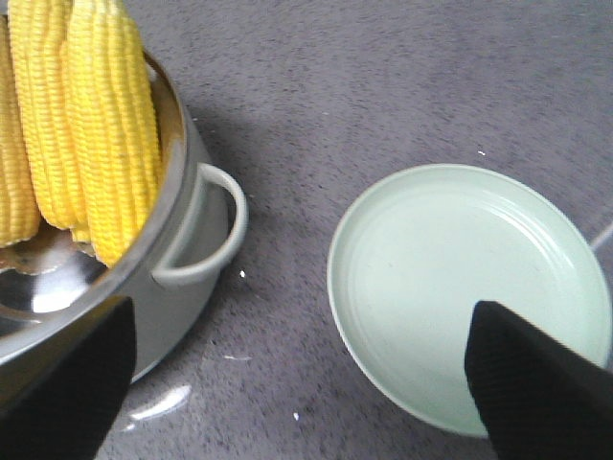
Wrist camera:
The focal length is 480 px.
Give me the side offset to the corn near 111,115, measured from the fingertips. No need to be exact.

11 centimetres to the left.

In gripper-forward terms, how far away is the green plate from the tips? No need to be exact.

Approx. 25 centimetres.

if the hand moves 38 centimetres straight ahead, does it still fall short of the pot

No.

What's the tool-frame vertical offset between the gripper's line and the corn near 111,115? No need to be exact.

3 centimetres up.

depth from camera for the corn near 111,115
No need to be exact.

Approx. 27 centimetres.

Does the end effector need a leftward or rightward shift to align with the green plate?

Right.

